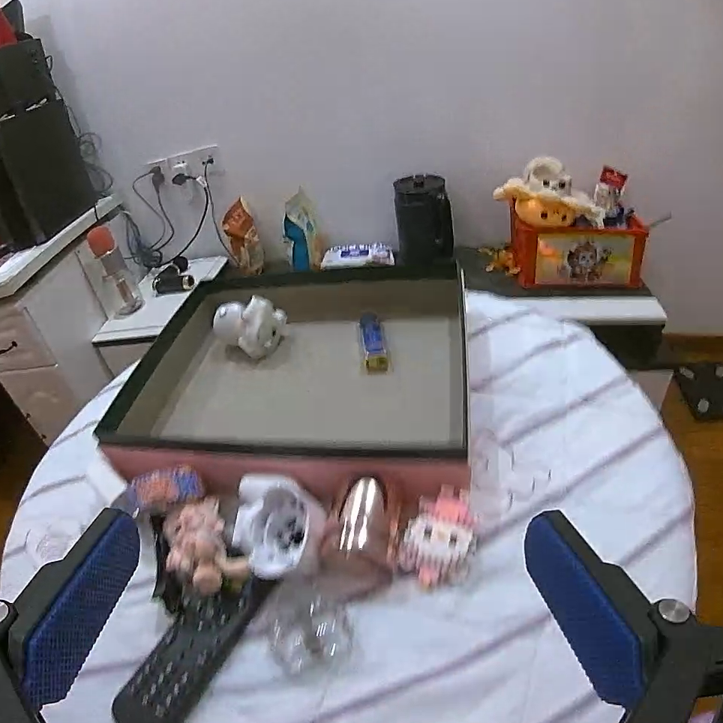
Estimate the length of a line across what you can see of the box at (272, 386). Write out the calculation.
True size ≈ 29.7 cm
Endpoints: (118, 393), (466, 379)
Apparent size = √((466 - 118)² + (393 - 379)²) = 348 px
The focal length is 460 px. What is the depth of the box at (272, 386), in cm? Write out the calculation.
Distance = focal length · true size / apparent size = 460 · 29.7 / 348 = 39.3 cm
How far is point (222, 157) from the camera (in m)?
1.17
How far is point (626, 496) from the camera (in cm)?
26.2
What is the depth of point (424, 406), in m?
0.37
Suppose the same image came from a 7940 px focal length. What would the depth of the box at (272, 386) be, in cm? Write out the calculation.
Distance = focal length · true size / apparent size = 7940 · 29.7 / 348 = 677.6 cm
